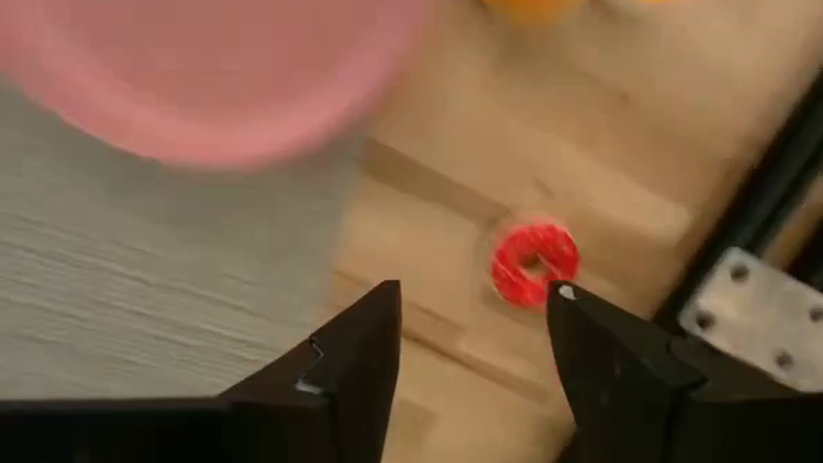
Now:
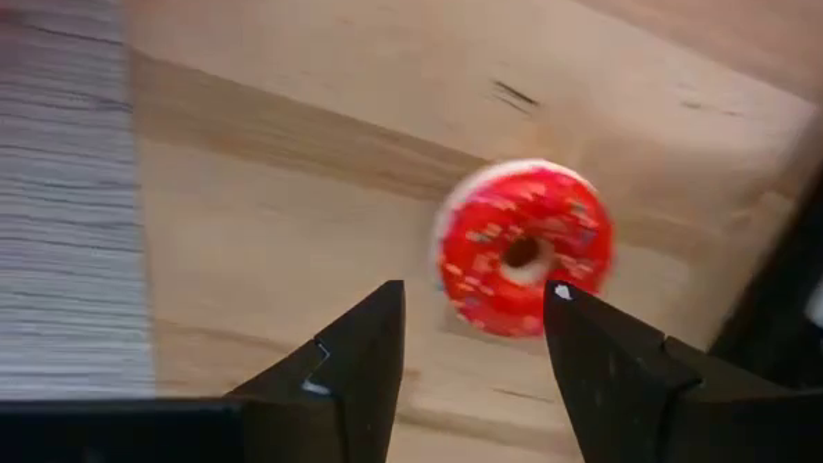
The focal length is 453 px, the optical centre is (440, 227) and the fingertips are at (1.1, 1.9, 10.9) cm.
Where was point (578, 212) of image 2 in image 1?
[563, 246]
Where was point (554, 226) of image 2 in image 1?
[550, 251]
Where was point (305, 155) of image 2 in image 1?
[433, 195]
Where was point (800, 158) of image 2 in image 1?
[686, 241]
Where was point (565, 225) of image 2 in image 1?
[555, 252]
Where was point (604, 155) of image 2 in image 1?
[580, 220]
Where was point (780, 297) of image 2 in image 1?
[669, 313]
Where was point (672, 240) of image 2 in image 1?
[613, 274]
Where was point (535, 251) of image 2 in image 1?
[537, 262]
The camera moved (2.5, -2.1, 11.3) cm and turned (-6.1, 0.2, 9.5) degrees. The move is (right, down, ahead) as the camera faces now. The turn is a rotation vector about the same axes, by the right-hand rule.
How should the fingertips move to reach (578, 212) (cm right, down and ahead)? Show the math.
Same point in image 1: (563, 246)
Lens distortion: small
With the camera's turn undone = (563, 246) rotated by (6.1, -0.2, -9.5) degrees = (559, 177)
Disparity in y = 177 - 212 = -35 px
Pixels from centre = 177 - 227 = -50 px
Depth = (focal length * move down - pixels from centre * move ahead) / disparity = (453 * (-2.1) - (-50) * 11.3) / (-35) = (-951.3 - (-565)) / (-35) = -386.3 / (-35) = 11.0 cm
Right of the camera = (x - centre x) * depth / focal length = (578 - 440) * 11.0 / 453 = 3.4 cm
Down from the camera = (y - centre y) * depth / focal length = (212 - 227) * 11.0 / 453 = -0.4 cm
Offset = (right, down, depth) - fingertips = (3.4, -0.4, 11.0) - (1.1, 1.9, 10.9) = (2.3, -2.3, 0.1) cm
Between the fingers? no
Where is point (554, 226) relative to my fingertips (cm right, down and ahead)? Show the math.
Same point in image 1: (550, 251)
Lens distortion: small
With the camera's turn undone = (550, 251) rotated by (6.1, -0.2, -9.5) degrees = (547, 185)
Disparity in y = 185 - 226 = -41 px
Pixels from centre = 185 - 227 = -42 px
Depth = (focal length * move down - pixels from centre * move ahead) / disparity = (453 * (-2.1) - (-42) * 11.3) / (-41) = (-951.3 - (-474.6)) / (-41) = -476.7 / (-41) = 11.6 cm
Right of the camera = (x - centre x) * depth / focal length = (554 - 440) * 11.6 / 453 = 2.9 cm
Down from the camera = (y - centre y) * depth / focal length = (226 - 227) * 11.6 / 453 = 0.0 cm
Offset = (right, down, depth) - fingertips = (2.9, 0.0, 11.6) - (1.1, 1.9, 10.9) = (1.8, -1.9, 0.7) cm
Between the fingers? maybe
